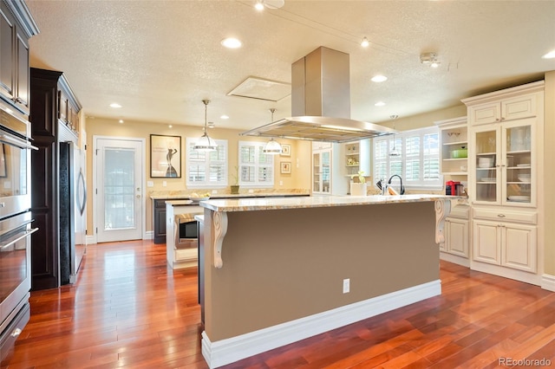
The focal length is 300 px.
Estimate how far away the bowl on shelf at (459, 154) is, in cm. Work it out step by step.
Endpoints: (450, 154), (467, 153)
Real size ≈ 26.8 cm
Size in pixels = √((467 - 450)² + (154 - 153)²) = 17 px
Depth = focal length · real size / size in pixels = 300 · 26.8 / 17 = 472.9 cm
